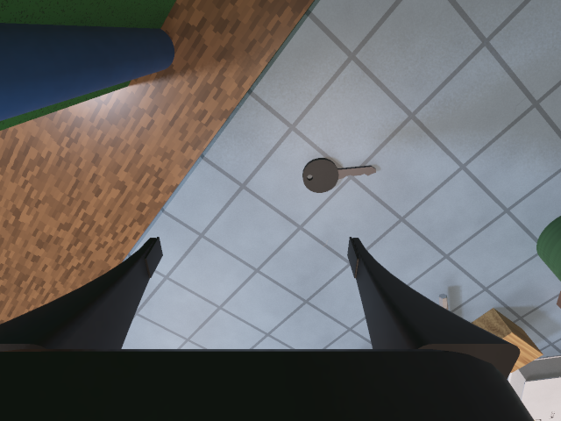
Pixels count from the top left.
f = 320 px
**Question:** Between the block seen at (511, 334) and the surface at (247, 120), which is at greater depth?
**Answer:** The block seen at (511, 334)

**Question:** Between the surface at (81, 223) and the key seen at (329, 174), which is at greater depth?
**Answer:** The surface at (81, 223)

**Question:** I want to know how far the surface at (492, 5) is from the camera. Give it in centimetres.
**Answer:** 17cm

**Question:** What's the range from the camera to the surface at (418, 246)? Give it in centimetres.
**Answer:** 24cm

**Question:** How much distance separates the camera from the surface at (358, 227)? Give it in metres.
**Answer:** 0.24m

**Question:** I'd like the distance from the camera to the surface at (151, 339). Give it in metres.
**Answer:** 0.29m

